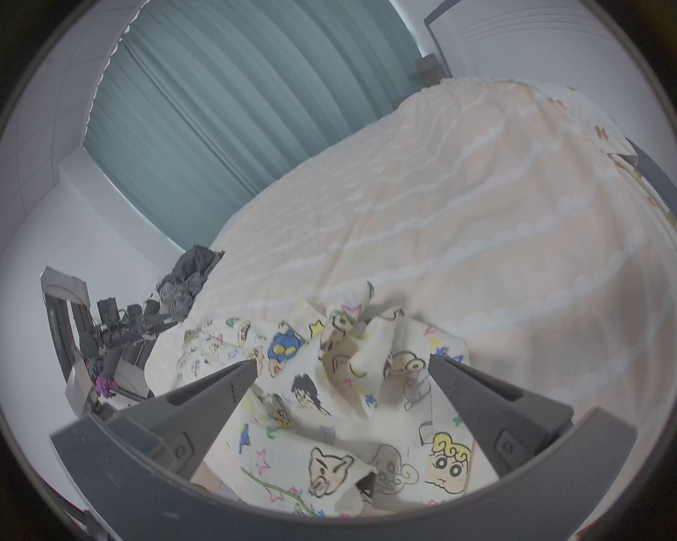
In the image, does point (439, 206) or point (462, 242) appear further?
point (439, 206)

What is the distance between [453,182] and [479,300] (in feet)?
0.610

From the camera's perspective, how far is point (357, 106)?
1042 millimetres

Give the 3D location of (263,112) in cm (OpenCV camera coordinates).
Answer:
(-57.1, -121.6, 105.6)

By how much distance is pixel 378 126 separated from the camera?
0.731 m

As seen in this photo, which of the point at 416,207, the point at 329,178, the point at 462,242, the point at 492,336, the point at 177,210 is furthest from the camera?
the point at 177,210

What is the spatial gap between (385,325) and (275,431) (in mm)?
144

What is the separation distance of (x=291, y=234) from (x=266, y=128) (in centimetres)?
133.3

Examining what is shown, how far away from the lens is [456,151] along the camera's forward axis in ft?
0.741

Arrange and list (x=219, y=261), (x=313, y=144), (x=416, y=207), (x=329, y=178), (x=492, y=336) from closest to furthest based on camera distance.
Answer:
(x=492, y=336), (x=416, y=207), (x=329, y=178), (x=219, y=261), (x=313, y=144)

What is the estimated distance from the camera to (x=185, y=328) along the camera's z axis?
0.538m

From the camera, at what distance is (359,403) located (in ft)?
0.389

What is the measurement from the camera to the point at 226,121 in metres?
1.073

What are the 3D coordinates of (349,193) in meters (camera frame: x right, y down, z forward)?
(0.026, -0.184, 0.411)

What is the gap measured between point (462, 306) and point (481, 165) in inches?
7.87

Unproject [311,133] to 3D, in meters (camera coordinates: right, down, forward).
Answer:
(-0.208, -1.069, 1.205)

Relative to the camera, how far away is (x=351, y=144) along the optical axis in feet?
2.538

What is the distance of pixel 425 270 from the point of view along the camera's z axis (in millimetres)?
191

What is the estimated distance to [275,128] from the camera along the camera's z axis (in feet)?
3.822

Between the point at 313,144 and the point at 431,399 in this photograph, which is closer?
the point at 431,399

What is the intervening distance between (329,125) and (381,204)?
51.62 inches

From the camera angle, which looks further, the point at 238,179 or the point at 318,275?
the point at 238,179

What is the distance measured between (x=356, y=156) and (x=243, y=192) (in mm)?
1442
